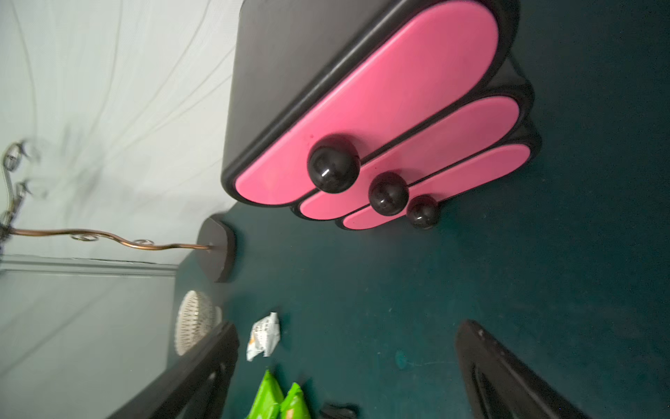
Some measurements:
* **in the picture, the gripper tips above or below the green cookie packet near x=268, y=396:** above
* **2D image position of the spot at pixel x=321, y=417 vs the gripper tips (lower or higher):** lower
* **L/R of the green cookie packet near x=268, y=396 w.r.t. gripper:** left
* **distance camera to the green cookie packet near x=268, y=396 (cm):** 32.7
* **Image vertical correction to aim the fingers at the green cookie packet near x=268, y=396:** down
